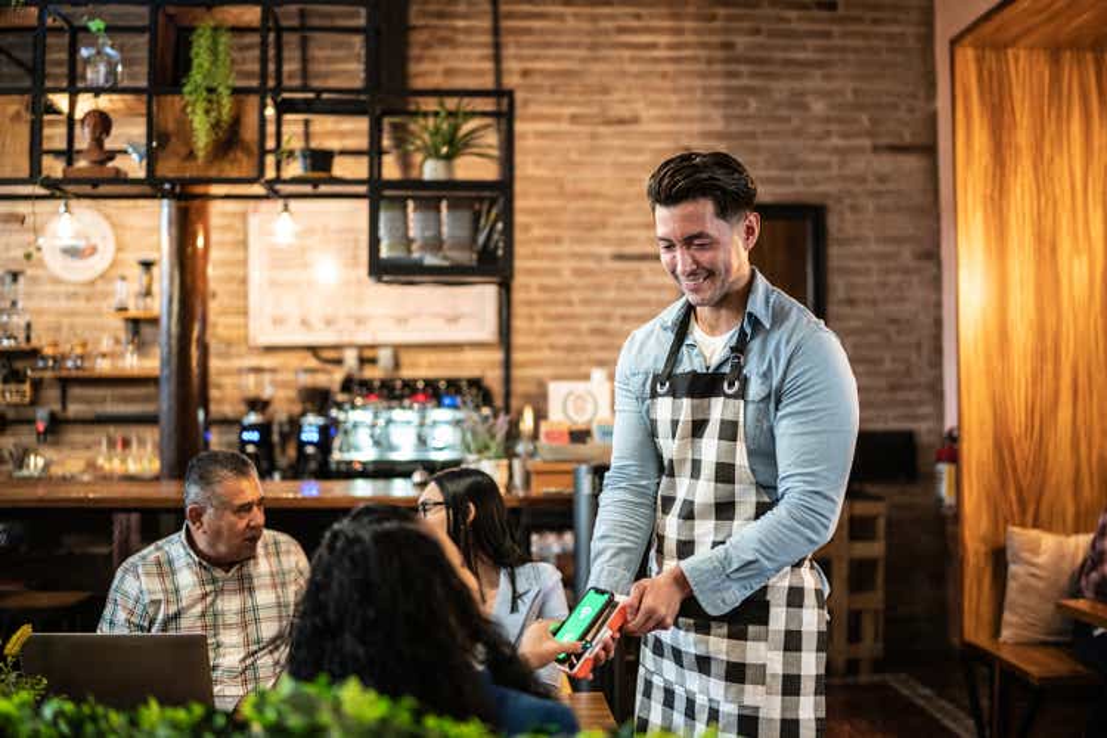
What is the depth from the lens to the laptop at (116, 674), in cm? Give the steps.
Edges: (21, 668), (211, 670)
True span parallel to the image plane ≈ 34.2 cm
Apparent span = √((211 - 21)² + (670 - 668)²) = 190 px
Focal length ≈ 1120 px
Distance from the camera = focal length × true span / apparent span = 1120 × 34.2 / 190 = 201.6 cm
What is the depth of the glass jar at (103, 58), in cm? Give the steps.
Edges: (100, 33), (100, 88)
True span parallel to the image plane ≈ 24.9 cm
Apparent span = 88 - 33 = 55 px
Distance from the camera = focal length × true span / apparent span = 1120 × 24.9 / 55 = 507.1 cm
